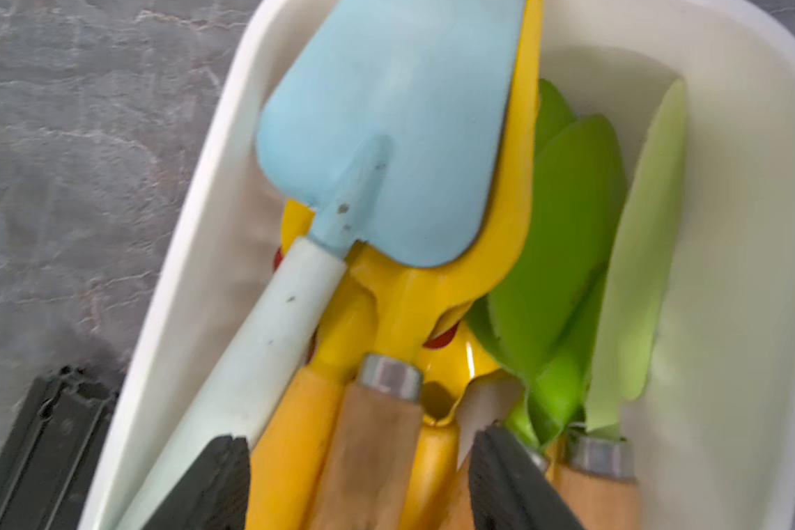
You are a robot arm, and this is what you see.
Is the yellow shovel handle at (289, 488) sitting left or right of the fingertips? left
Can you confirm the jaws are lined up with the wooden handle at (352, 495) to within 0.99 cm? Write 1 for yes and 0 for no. 0
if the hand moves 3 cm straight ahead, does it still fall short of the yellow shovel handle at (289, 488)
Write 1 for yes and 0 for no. 0
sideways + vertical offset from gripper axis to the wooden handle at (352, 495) left: 0.2 cm; down: 2.3 cm
